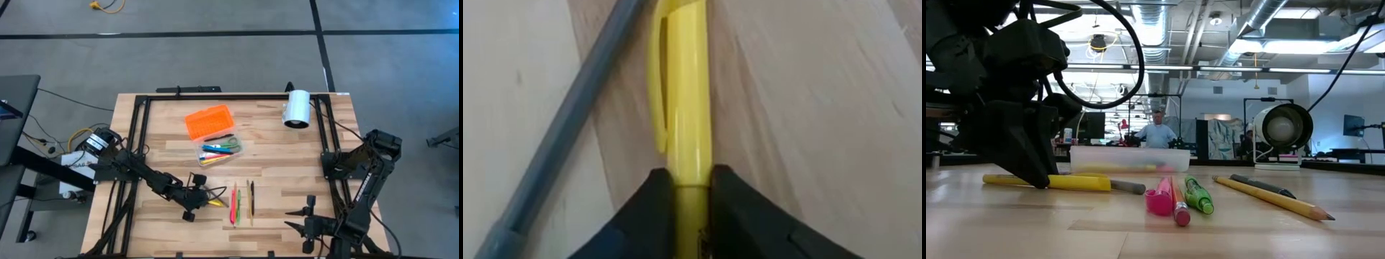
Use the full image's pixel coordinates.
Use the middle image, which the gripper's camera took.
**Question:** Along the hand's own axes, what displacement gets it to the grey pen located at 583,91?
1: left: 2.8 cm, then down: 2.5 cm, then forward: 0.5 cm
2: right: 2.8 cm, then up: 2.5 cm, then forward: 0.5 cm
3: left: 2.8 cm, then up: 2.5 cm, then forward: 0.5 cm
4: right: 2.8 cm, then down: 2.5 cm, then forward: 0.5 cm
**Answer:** 3

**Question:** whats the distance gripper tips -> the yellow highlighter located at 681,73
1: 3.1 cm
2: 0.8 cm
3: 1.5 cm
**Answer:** 1

